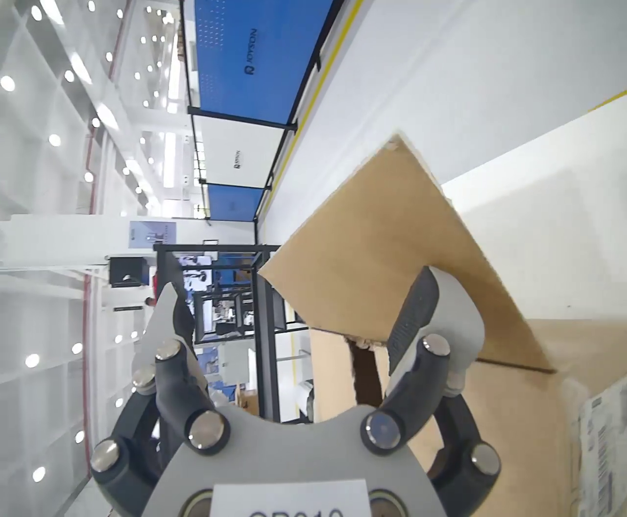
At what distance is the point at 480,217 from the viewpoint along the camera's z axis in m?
0.27

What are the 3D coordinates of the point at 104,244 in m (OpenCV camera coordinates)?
(-2.743, -0.129, 3.067)

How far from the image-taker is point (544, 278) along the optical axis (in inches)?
8.28

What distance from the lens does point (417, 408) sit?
61mm

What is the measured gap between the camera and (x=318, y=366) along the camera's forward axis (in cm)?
34.5

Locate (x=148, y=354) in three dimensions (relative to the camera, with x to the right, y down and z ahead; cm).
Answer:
(-5.6, 3.5, 8.0)

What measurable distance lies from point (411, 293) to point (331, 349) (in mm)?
223

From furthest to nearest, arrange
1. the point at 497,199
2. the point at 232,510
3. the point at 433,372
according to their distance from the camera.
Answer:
the point at 497,199
the point at 433,372
the point at 232,510

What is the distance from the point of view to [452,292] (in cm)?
8.2

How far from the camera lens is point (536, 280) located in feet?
0.71

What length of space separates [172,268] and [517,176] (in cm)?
88.5

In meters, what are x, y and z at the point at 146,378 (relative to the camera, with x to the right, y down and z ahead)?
(-0.052, 0.040, 0.073)

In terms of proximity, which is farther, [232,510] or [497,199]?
[497,199]

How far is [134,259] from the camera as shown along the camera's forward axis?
10.448ft

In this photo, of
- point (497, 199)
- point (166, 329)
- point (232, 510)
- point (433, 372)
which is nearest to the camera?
point (232, 510)

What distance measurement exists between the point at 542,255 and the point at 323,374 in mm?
285

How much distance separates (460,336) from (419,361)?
1.9 cm

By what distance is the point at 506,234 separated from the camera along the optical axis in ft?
0.79

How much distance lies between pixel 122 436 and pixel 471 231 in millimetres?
336

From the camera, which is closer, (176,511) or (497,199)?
(176,511)

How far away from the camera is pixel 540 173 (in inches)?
8.16

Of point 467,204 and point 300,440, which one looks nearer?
point 300,440
